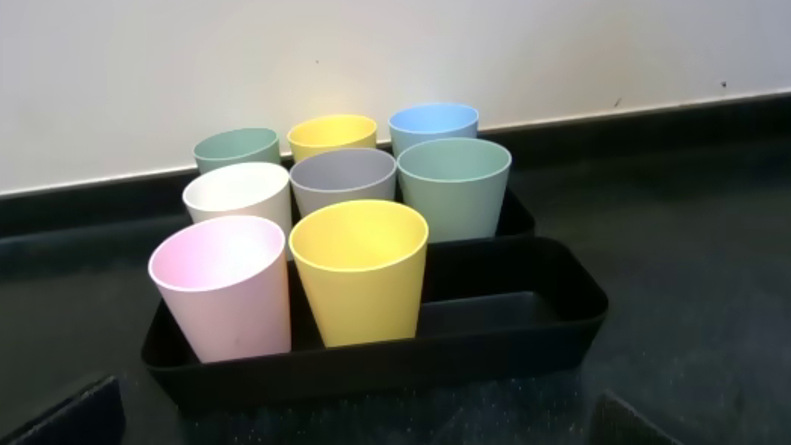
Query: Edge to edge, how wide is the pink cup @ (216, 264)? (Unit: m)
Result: 0.063 metres
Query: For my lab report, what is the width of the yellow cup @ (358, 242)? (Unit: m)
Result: 0.062 metres
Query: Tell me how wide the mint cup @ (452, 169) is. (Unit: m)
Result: 0.064 metres
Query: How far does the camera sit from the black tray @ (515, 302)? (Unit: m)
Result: 0.326 metres
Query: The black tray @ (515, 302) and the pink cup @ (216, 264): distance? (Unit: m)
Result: 0.197 metres
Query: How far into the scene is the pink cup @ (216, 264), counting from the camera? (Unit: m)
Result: 0.299 metres
